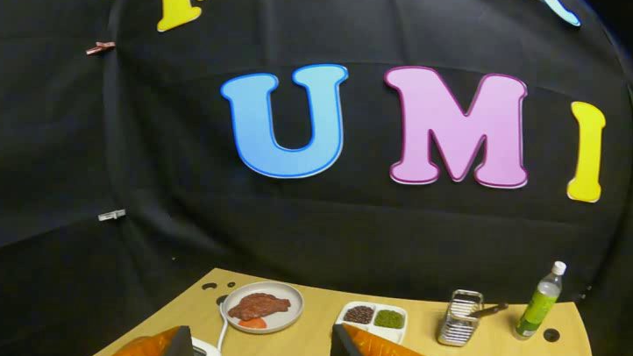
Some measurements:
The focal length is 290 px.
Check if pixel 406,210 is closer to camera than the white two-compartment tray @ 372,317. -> no
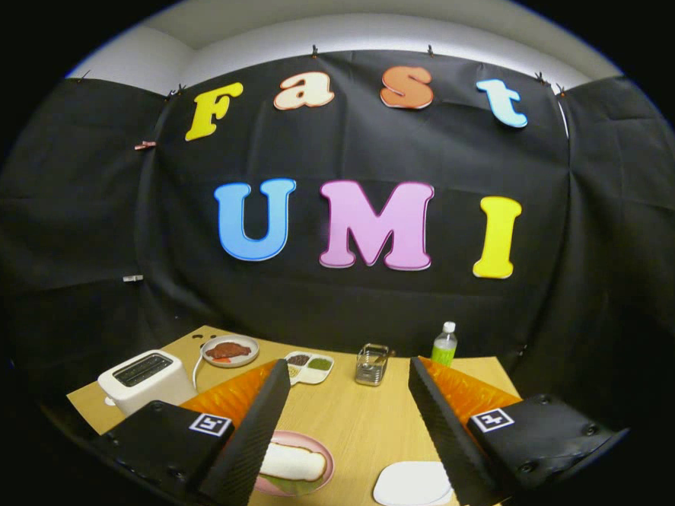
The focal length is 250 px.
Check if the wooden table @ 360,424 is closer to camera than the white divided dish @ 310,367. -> yes
